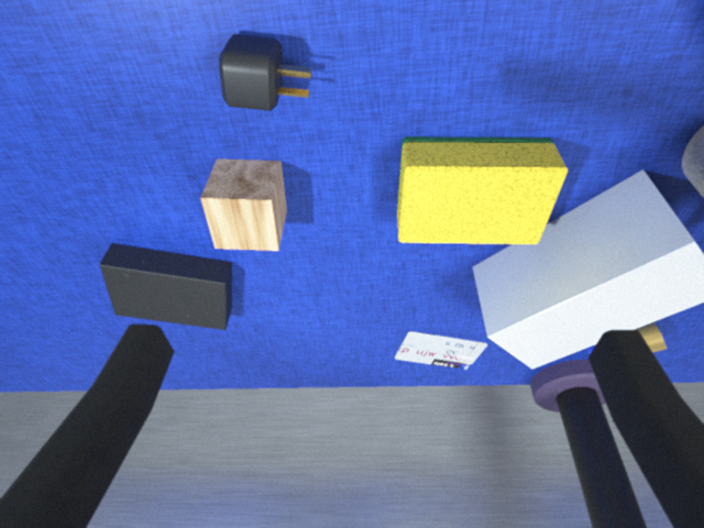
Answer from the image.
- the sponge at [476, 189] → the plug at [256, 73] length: 14.5 cm
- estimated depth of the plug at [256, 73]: 22.9 cm
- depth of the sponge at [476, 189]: 27.6 cm
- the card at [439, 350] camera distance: 47.5 cm
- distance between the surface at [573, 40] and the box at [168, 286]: 33.4 cm
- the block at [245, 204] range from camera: 28.1 cm
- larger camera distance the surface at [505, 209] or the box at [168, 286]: the box at [168, 286]
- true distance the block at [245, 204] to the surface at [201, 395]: 60.2 cm
